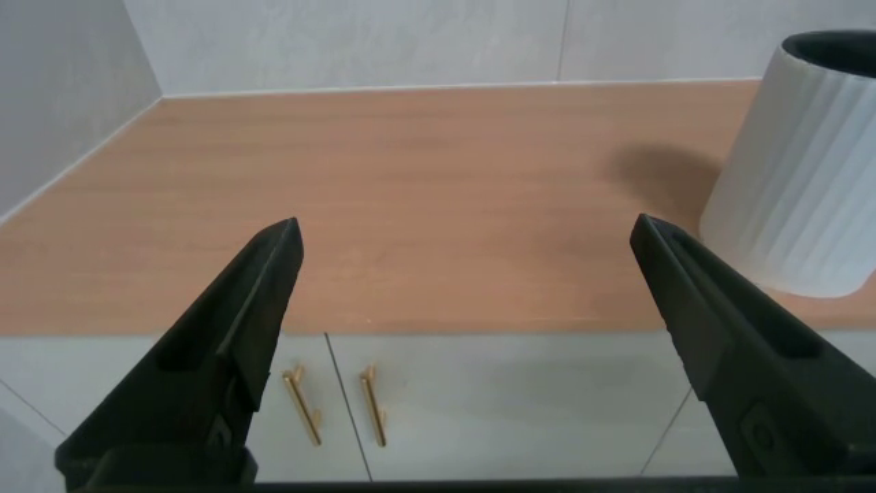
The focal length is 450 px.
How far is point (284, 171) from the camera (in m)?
0.63
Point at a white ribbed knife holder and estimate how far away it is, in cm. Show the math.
Position in the image: (789, 217)
Endpoints: (787, 39), (787, 291)
Size in the image = 291 - 39 = 252 px
True size ≈ 22.5 cm
Depth = focal length * true size / size in the image = 450 * 22.5 / 252 = 40.2 cm
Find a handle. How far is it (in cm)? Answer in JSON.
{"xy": [311, 416], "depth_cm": 53.3}
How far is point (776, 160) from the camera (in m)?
0.38
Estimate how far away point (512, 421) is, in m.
0.56
